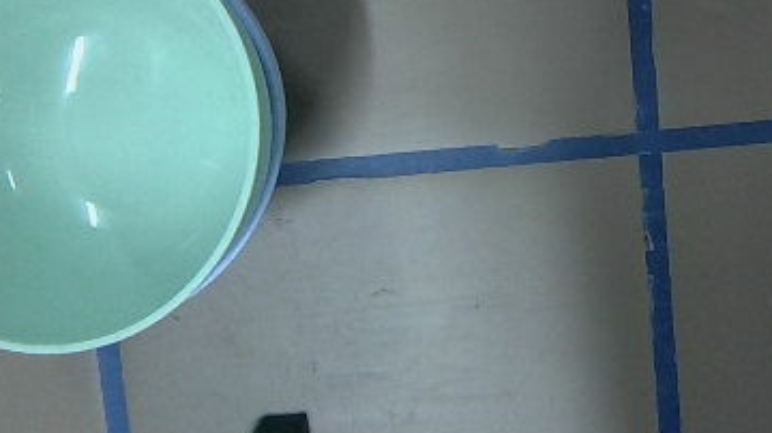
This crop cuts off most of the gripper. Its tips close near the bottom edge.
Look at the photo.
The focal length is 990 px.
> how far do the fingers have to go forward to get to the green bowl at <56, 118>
Approximately 25.0 centimeters.
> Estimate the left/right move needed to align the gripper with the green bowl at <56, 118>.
20.9 centimeters left, more or less.
